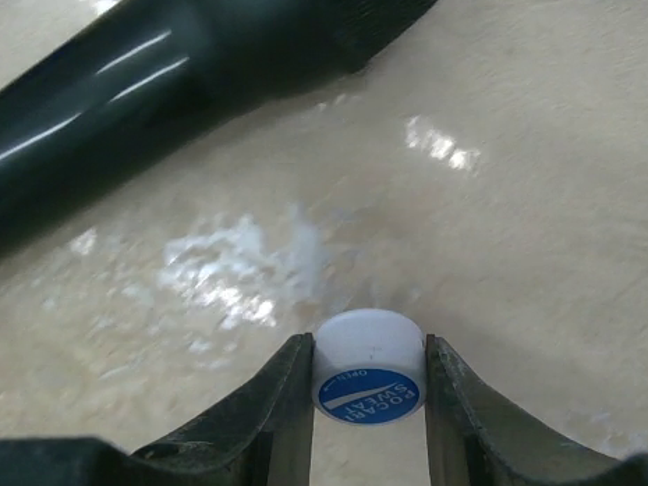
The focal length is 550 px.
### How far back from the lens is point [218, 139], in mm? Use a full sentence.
Measured from the camera, point [218, 139] is 166 millimeters away.

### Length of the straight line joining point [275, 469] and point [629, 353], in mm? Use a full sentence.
Point [629, 353] lies at a distance from point [275, 469] of about 135 millimeters.

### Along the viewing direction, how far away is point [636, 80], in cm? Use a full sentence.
From where the picture was taken, point [636, 80] is about 15.6 centimeters away.

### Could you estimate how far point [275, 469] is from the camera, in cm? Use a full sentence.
The range from the camera to point [275, 469] is 9.1 centimeters.

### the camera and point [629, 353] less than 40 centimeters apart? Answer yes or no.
Yes.

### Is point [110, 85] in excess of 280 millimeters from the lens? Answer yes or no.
No.

